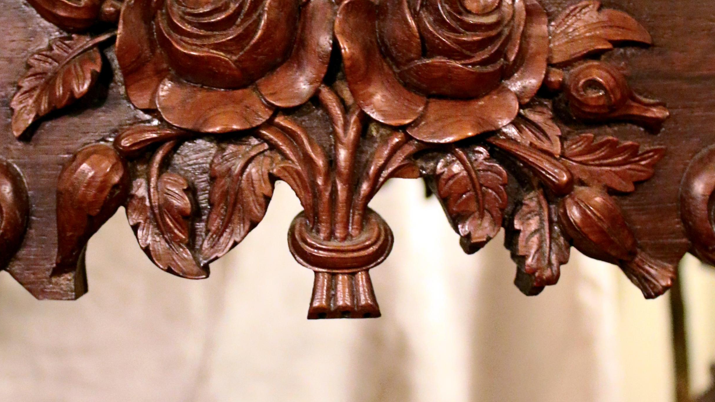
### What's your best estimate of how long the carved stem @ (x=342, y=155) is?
About 1.7 inches

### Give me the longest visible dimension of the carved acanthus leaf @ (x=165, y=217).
About 1.4 inches

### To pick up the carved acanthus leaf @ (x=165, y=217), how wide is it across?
About 0.7 inches

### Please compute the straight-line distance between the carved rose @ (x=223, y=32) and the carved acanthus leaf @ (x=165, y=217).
About 2.2 inches

